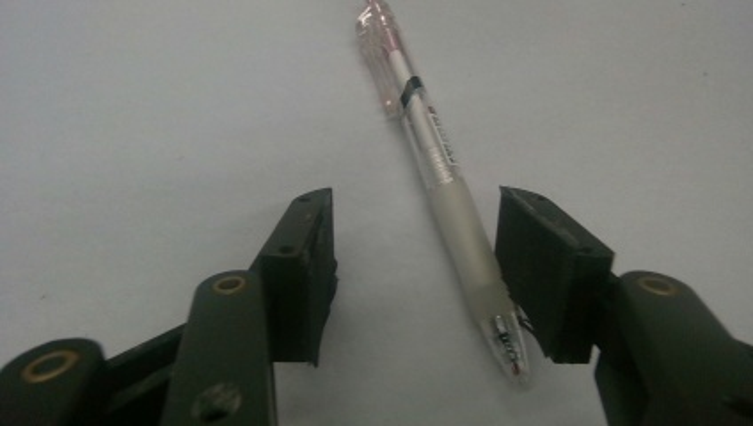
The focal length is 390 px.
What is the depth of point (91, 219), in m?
0.113
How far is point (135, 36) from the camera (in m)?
0.152
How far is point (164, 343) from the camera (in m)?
0.065
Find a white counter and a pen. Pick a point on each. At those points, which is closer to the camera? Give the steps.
White counter: pixel (134, 107), depth ≈ 13.4 cm
Pen: pixel (439, 174), depth ≈ 11.2 cm
Compare the depths: 11.2 < 13.4
Closer to the camera: pen
